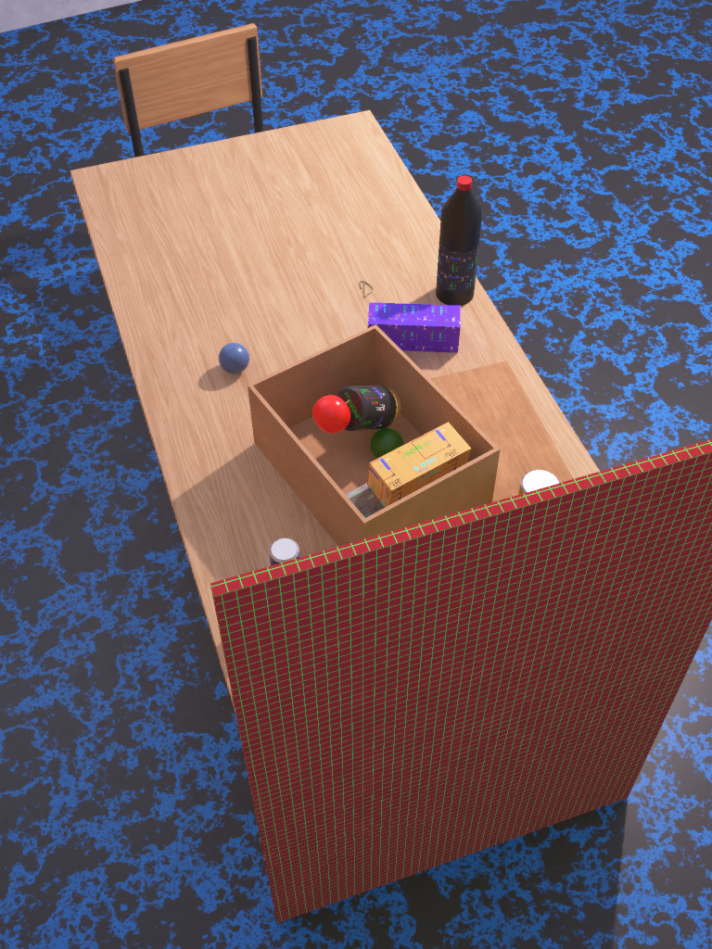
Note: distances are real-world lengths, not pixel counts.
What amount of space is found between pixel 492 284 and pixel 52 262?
1509 millimetres

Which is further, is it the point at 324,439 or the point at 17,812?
the point at 17,812

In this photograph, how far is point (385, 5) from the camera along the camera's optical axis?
4.840m

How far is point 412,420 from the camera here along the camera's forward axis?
2.231 m

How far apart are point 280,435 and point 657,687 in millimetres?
862

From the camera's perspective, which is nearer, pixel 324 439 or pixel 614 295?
pixel 324 439

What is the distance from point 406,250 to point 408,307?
296 mm

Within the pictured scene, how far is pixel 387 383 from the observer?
225.4 centimetres

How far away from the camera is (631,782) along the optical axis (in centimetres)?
244.6

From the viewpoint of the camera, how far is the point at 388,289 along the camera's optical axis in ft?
8.260

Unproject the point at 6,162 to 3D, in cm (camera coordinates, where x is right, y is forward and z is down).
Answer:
(-131.9, 410.5, -117.9)

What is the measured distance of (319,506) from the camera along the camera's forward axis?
204.5 centimetres

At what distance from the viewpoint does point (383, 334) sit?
217.5 cm

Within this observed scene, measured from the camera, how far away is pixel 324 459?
218.7 cm

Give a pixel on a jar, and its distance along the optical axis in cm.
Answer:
(370, 407), 208.4 cm

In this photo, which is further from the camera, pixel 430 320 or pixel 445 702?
pixel 430 320

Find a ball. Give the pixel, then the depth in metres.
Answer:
(385, 441), 2.134 metres

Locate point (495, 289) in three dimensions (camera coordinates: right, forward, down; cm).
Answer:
(46.7, 363.8, -61.9)

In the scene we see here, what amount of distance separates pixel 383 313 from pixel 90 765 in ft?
4.158
